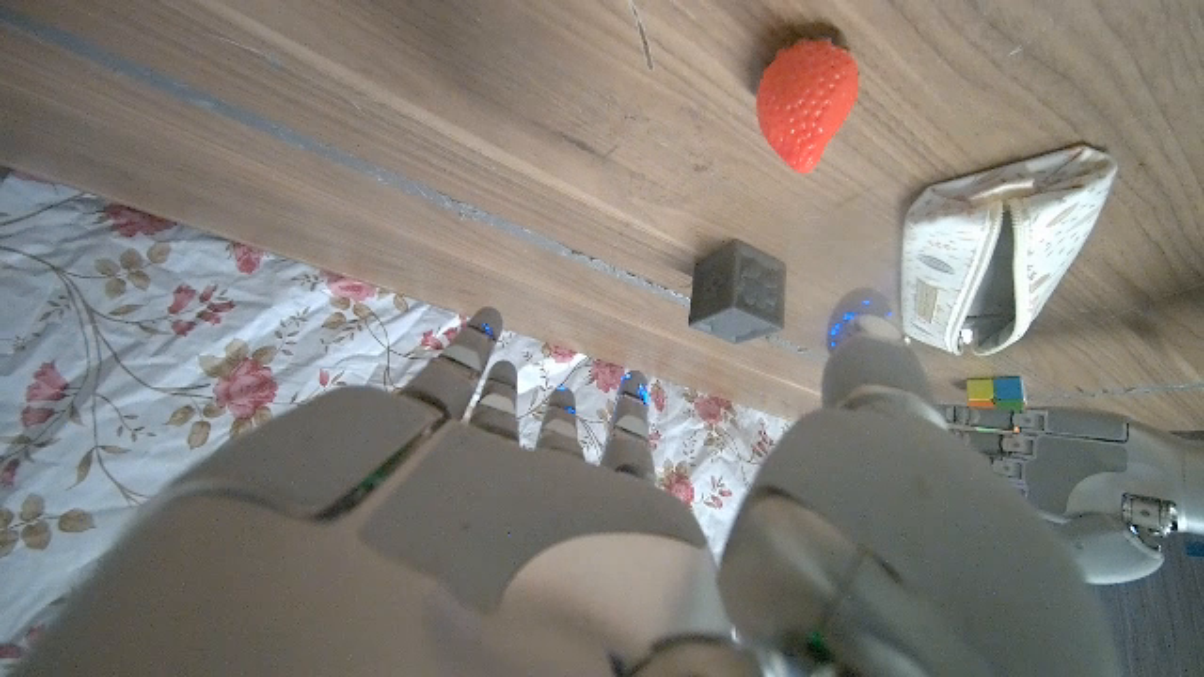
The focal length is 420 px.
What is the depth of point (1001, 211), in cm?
22.4
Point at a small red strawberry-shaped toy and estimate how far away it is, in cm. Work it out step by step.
Position in the image: (807, 102)
Endpoints: (763, 73), (842, 124)
Span in the image = √((842 − 763)² + (124 − 73)²) = 94 px
True span ≈ 3.8 cm
Depth = focal length × true span / span in the image = 420 × 3.8 / 94 = 17.0 cm
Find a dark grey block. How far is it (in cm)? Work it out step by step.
Position in the image: (738, 290)
Endpoints: (693, 287), (785, 296)
Span in the image = √((785 − 693)² + (296 − 287)²) = 92 px
True span ≈ 7.1 cm
Depth = focal length × true span / span in the image = 420 × 7.1 / 92 = 32.4 cm
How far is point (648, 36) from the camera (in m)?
0.189
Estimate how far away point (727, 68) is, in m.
0.197
